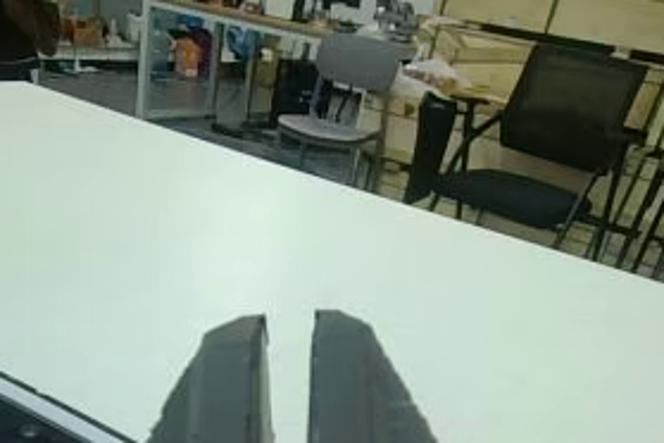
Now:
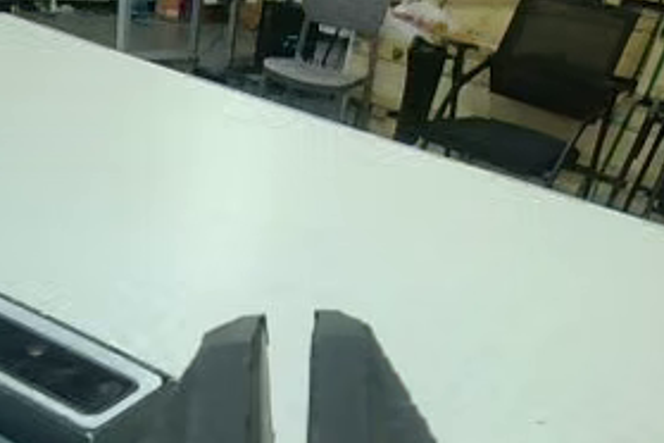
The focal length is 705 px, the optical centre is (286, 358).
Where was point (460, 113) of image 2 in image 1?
[472, 165]
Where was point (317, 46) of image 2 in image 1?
[331, 102]
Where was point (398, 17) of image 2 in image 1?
[409, 75]
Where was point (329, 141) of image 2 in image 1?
[341, 198]
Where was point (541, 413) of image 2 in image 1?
out of view
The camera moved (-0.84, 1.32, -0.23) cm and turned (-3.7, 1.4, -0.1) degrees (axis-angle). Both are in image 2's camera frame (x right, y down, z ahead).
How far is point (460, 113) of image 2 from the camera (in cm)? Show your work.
In image 1: (472, 165)
Lens distortion: small
Without the rotation = (472, 165) rotated by (3.7, -1.4, 0.1) degrees = (458, 117)
Disparity in y = 117 - 113 = 4 px, too small to triangulate
Depth by eye ≈ 292.0 cm
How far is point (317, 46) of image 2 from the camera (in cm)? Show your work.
In image 1: (331, 102)
Lens distortion: small
Without the rotation = (331, 102) rotated by (3.7, -1.4, 0.1) degrees = (315, 50)
Disparity in y = 50 - 46 = 4 px, too small to triangulate
Depth by eye ≈ 344.4 cm
